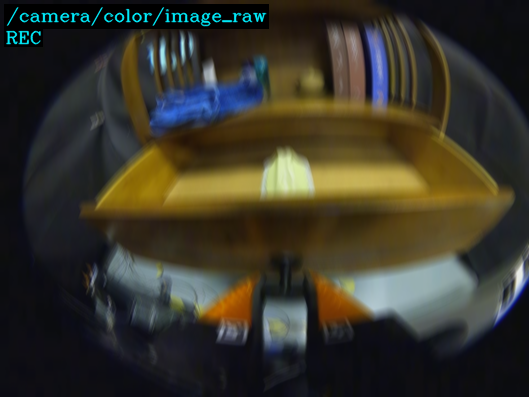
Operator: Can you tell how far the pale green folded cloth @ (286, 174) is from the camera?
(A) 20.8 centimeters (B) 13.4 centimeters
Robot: A
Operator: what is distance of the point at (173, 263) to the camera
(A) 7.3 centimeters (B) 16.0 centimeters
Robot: B
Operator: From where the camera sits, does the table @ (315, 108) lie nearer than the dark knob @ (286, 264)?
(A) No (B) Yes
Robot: A
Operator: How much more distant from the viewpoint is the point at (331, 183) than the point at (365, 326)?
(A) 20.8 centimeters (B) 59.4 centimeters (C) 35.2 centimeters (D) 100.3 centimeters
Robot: A
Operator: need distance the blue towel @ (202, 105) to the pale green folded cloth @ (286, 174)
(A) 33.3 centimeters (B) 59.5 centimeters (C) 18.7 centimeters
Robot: C
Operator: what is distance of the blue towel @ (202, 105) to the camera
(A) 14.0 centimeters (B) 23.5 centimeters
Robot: B
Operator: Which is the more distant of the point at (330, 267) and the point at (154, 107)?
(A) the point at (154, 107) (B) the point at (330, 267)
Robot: A
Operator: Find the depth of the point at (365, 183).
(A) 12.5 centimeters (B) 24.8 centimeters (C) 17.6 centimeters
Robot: B
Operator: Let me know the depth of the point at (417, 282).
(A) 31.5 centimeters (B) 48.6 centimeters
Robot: B
